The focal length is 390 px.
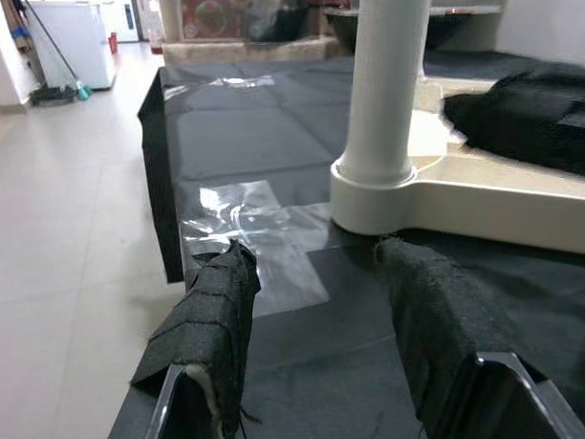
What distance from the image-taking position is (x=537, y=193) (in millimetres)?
222

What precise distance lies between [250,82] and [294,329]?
52.9 centimetres

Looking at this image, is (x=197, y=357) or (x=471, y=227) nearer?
(x=197, y=357)

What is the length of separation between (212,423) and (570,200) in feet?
0.764

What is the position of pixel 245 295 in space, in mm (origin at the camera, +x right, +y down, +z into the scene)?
(-10, 17, 85)

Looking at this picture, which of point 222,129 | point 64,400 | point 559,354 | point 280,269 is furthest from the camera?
point 64,400

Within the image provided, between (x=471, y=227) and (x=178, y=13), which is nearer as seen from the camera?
(x=471, y=227)

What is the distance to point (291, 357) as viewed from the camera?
0.165m

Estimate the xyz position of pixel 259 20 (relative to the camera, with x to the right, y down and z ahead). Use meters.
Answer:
(-0.099, -0.593, 1.157)

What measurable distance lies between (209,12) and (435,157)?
108.1 cm

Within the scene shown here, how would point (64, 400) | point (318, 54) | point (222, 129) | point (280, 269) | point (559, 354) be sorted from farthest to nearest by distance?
point (318, 54) > point (64, 400) > point (222, 129) > point (280, 269) > point (559, 354)

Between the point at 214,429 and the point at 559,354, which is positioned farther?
the point at 559,354

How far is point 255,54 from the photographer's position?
1.192 metres

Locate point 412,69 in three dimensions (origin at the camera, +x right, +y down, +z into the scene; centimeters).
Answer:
(6.5, -8.1, 21.0)

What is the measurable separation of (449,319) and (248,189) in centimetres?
25.0

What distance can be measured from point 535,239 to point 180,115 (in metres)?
0.405

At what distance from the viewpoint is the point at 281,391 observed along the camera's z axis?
0.493 ft

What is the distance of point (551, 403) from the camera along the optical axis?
54 millimetres

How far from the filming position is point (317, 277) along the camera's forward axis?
0.212m

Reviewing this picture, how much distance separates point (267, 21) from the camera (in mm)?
1167

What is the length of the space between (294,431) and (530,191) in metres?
0.186

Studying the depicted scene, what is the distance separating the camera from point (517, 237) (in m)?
0.236

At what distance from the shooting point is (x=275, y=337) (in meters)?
0.175
